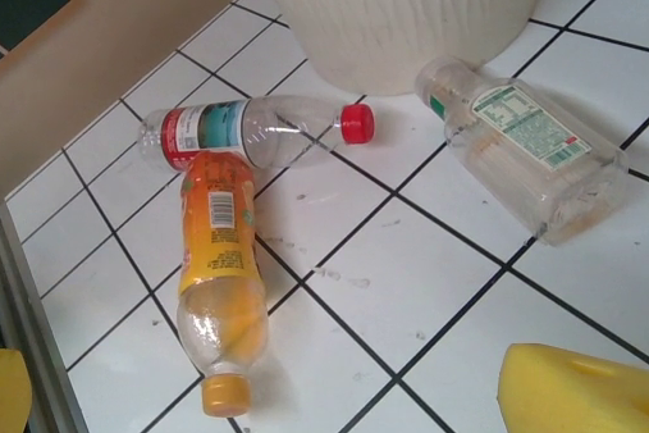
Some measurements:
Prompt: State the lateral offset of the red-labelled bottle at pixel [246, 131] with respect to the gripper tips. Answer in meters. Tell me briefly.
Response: 0.008 m left or so.

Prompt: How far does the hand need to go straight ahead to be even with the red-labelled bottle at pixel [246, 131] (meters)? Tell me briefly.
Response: 0.335 m.

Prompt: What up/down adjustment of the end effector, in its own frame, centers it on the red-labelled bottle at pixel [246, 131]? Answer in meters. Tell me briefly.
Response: You'd move 0.076 m down.

